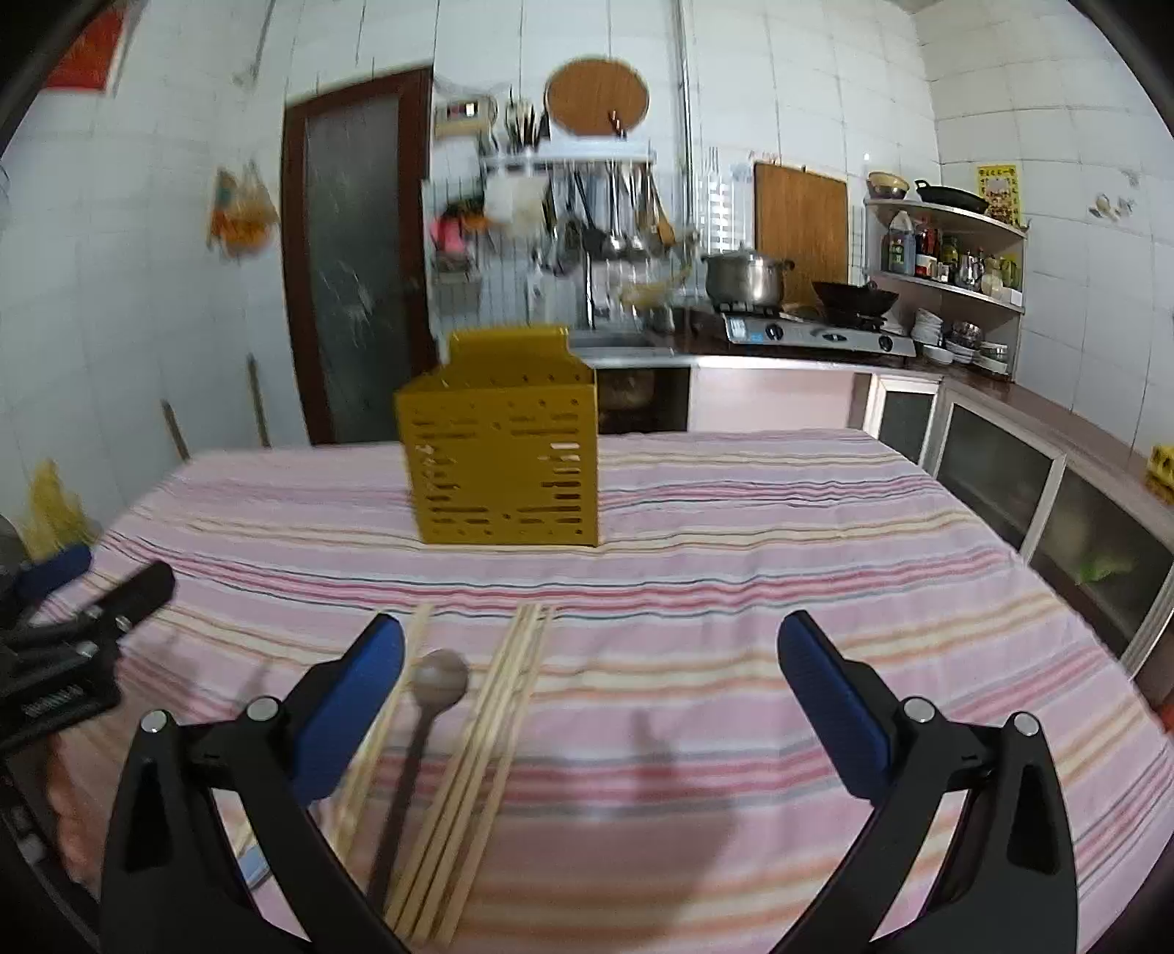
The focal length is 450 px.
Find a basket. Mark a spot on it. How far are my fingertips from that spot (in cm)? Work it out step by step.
Where the fingertips would meet: at (592, 606), depth ~ 12.9 cm
Basket: at (499, 428), depth ~ 32.3 cm
Forward = object depth - fingertip depth = 32.3 - 12.9 = 19.4 cm
Right of the fingertips ~ -6.6 cm
Down from the fingertips ~ -7.5 cm
Distance = sqrt(forward**2 + right**2 + down**2) = sqrt(19.4**2 + (-6.6)**2 + (-7.5)**2) = 21.8 cm
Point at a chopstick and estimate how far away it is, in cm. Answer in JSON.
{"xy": [478, 842], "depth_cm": 14.7}
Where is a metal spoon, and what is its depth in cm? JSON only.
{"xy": [442, 674], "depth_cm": 23.9}
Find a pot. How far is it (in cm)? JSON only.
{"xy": [743, 276], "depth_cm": 114.1}
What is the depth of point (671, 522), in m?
0.383
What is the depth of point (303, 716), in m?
0.061
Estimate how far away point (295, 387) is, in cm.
158.0
